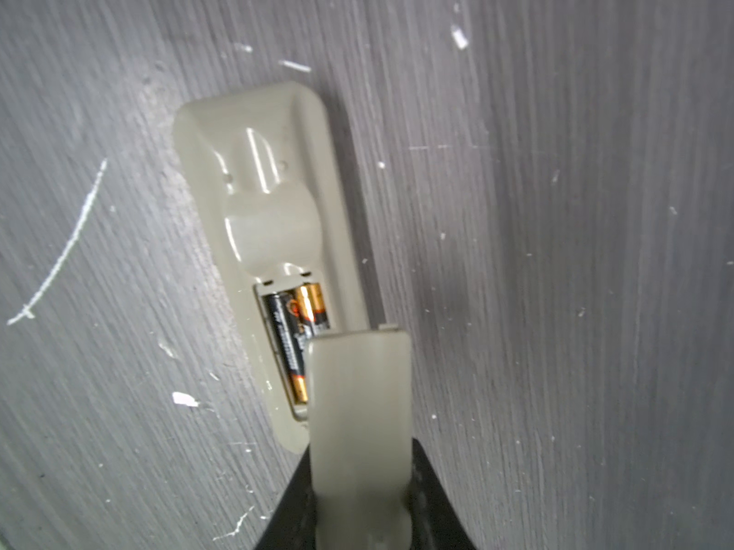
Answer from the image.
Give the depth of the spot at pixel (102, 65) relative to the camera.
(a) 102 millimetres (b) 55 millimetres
(a) 102 millimetres
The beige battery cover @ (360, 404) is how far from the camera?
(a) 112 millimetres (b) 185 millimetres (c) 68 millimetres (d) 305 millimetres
(c) 68 millimetres
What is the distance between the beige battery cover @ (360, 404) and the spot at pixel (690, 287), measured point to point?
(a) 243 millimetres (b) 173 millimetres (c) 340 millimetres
(b) 173 millimetres
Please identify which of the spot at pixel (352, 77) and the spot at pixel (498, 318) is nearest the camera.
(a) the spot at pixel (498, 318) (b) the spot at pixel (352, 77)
(b) the spot at pixel (352, 77)
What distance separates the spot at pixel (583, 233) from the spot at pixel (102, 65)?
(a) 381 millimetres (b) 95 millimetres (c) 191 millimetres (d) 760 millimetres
(c) 191 millimetres
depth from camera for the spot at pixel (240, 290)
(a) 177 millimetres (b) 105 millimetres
(b) 105 millimetres
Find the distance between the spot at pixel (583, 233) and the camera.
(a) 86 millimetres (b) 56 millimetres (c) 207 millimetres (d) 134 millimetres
(d) 134 millimetres
